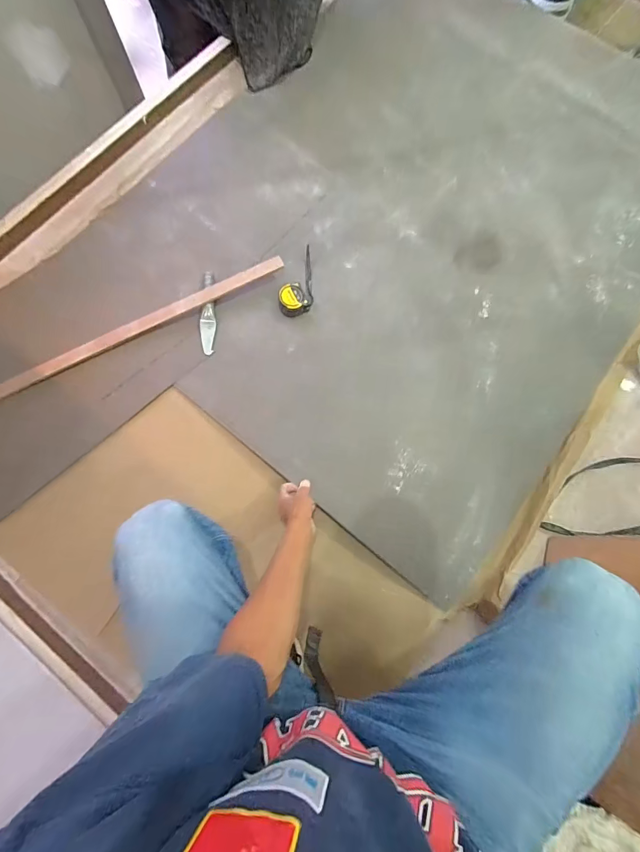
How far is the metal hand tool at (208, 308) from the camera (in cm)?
85.0
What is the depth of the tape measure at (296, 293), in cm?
86.3
